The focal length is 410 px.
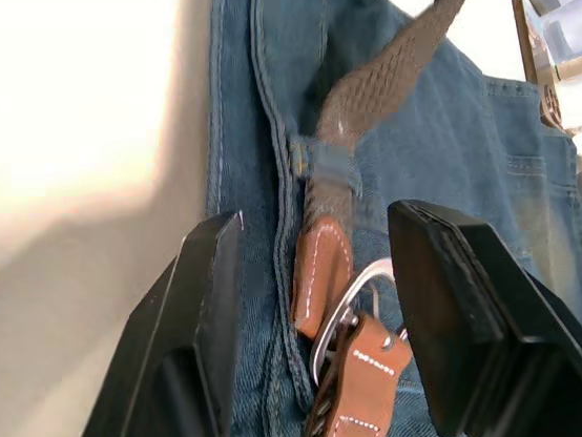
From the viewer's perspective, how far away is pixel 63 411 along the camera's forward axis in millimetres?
92

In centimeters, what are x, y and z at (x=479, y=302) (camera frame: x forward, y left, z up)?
(6.3, -2.8, -1.3)

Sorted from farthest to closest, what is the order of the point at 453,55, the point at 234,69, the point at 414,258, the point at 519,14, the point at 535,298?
the point at 519,14, the point at 453,55, the point at 234,69, the point at 414,258, the point at 535,298

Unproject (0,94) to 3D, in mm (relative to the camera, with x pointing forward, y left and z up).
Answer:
(96, 69, 30)

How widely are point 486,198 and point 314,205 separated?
0.614 feet

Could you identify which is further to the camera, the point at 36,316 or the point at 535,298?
the point at 36,316

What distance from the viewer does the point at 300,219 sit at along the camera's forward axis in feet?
0.407

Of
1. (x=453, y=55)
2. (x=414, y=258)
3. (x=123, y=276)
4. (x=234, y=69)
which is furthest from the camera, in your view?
(x=453, y=55)

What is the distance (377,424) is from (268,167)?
0.270 feet

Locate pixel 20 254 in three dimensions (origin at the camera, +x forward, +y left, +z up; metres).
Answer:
(0.092, 0.061, -0.008)

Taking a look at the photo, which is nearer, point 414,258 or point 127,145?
point 414,258

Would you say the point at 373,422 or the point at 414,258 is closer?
the point at 414,258

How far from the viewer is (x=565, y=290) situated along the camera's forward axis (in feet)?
1.172

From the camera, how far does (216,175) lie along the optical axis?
12.0 cm

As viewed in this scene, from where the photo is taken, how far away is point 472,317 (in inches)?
2.45

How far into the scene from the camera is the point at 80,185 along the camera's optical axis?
103 mm

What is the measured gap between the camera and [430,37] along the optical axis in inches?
6.46

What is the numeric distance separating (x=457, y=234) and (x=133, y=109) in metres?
0.093

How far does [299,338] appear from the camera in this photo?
0.117m

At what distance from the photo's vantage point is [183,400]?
63 millimetres

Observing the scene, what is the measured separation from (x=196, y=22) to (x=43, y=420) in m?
0.125

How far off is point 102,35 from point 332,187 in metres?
0.083
